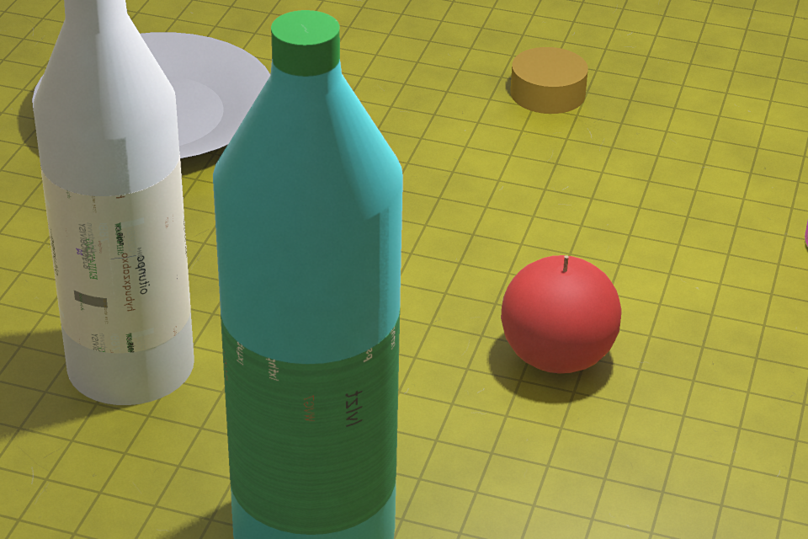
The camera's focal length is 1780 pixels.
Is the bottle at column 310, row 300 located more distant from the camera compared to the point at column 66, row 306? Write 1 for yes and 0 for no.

0

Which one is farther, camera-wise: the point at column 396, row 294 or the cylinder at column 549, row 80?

cylinder at column 549, row 80

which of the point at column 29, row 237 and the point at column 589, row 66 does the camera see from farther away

point at column 589, row 66

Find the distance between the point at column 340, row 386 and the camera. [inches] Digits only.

34

